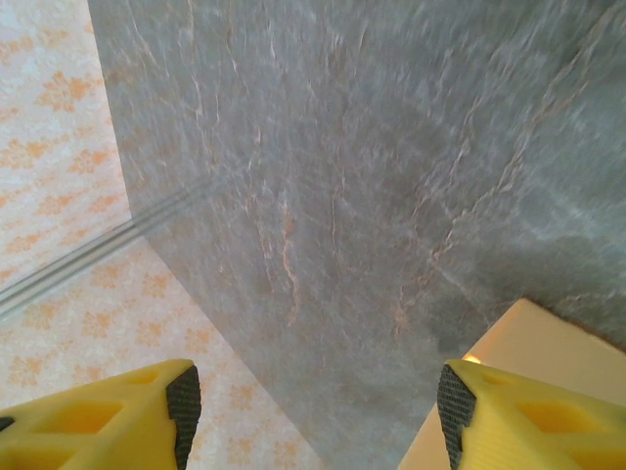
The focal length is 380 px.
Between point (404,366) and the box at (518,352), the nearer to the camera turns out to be the box at (518,352).
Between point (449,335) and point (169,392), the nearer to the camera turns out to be point (169,392).
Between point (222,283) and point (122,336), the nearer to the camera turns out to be point (222,283).
